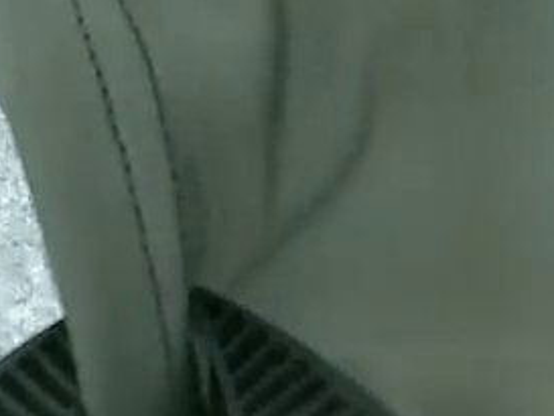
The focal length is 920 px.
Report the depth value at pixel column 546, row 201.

Its depth is about 15.8 cm.

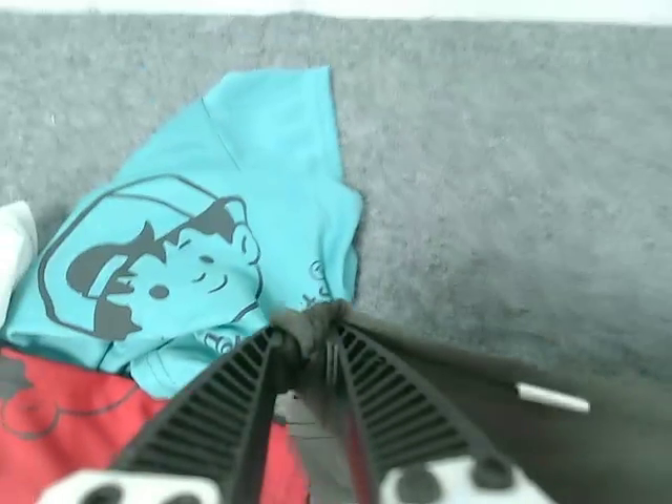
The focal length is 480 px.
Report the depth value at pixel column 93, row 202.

Its depth is about 30.0 cm.

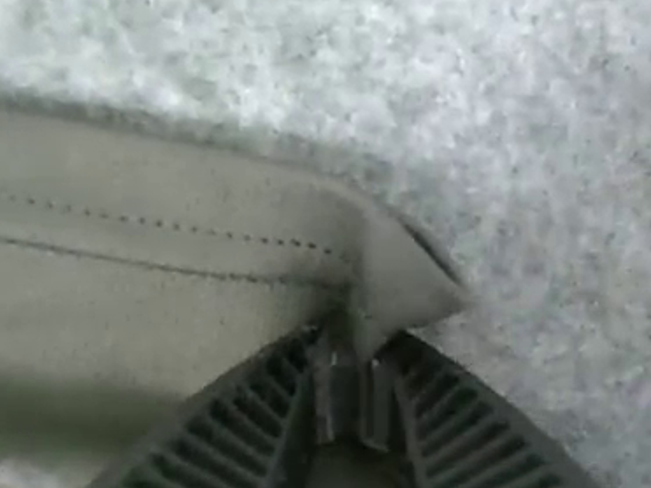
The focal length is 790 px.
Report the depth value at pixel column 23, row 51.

Its depth is about 12.2 cm.

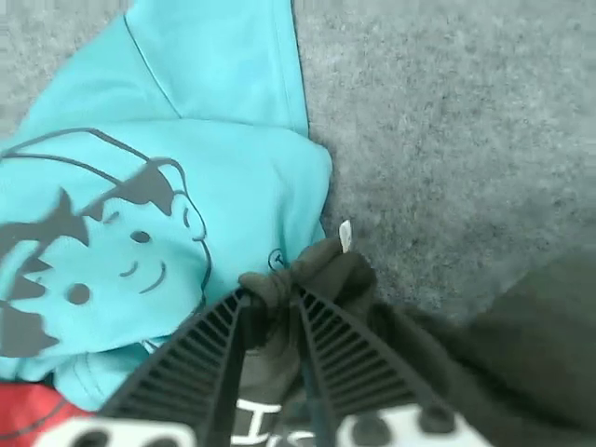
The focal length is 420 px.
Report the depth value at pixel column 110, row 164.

Its depth is about 21.6 cm.

